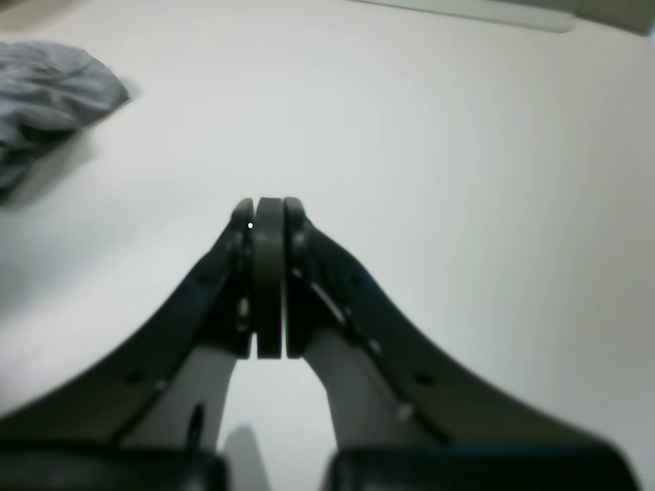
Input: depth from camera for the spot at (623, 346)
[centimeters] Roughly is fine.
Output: 27 centimeters
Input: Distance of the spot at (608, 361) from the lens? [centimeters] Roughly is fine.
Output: 27 centimeters
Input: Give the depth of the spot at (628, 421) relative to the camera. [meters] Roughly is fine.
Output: 0.24 meters
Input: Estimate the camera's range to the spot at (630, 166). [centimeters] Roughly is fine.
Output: 38 centimeters
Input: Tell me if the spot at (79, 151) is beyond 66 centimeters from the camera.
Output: no
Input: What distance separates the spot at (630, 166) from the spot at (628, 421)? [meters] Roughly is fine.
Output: 0.25 meters
